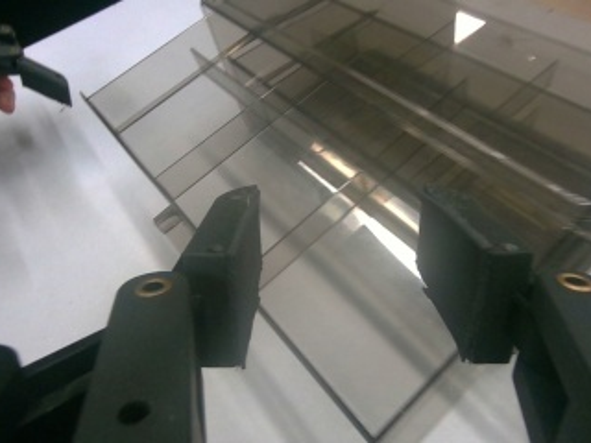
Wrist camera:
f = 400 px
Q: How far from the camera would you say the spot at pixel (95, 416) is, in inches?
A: 2 inches.
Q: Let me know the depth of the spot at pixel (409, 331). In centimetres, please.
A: 20 centimetres.
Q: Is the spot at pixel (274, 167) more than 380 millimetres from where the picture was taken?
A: No.
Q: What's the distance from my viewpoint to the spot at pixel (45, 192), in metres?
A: 0.33 metres.
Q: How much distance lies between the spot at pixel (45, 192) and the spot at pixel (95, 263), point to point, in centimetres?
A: 10 centimetres.
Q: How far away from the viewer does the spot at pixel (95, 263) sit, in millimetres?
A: 274 millimetres.
